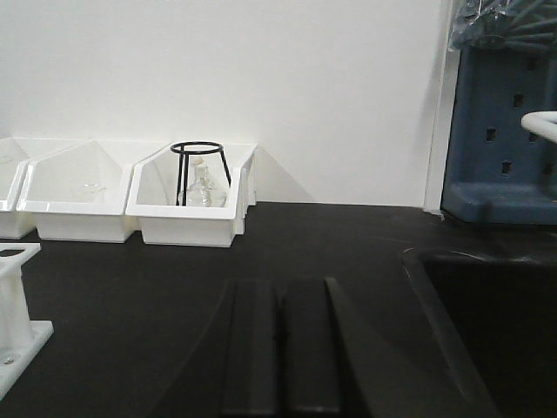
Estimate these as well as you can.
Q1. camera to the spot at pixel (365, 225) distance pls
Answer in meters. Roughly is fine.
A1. The spot at pixel (365, 225) sits about 0.72 m away.

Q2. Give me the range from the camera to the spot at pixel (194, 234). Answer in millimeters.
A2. I'd estimate 625 mm.

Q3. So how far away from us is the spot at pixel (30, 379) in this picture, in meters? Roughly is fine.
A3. Close to 0.38 m.

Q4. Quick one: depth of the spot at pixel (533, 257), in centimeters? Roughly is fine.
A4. Somewhere near 61 cm.

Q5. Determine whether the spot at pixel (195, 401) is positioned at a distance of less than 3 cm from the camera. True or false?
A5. false

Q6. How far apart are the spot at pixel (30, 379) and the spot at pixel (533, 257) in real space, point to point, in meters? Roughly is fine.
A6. I get 0.63 m.

